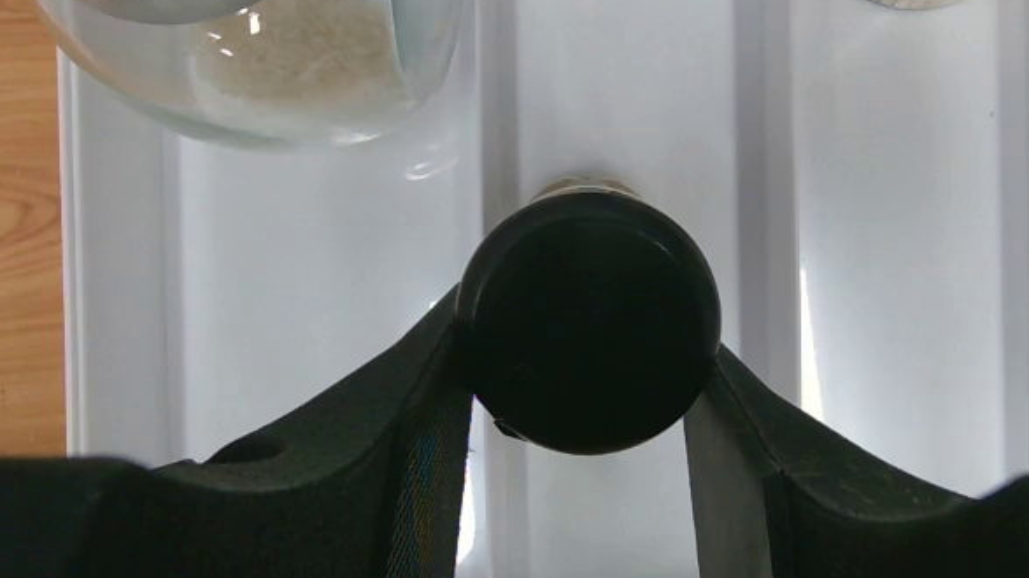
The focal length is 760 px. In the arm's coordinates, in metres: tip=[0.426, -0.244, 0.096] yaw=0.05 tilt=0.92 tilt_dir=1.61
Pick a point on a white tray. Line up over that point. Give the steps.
White tray: pixel (901, 162)
Going straight down, the gripper lands at: (598, 341)
Offset right in the picture ≈ 0.090 m
Offset up in the picture ≈ 0.050 m
Picture right, in the arm's axes = (cos(yaw), sin(yaw)) = (cos(0.05), sin(0.05)) = (0.999, 0.050)
Picture up, in the arm's axes = (-sin(yaw), cos(yaw)) = (-0.050, 0.999)
Move = offset right × picture right + offset up × picture up = 0.090 × (0.999, 0.050) + 0.050 × (-0.050, 0.999) = (0.087, 0.054) m
Target = tip + move = (0.426, -0.244) + (0.087, 0.054) = (0.513, -0.190) m
Distance to move = √(0.087² + 0.054²) = 0.102 m
Lined up to begin with (within 0.02 m)? 0.102 ≥ 0.02, so no
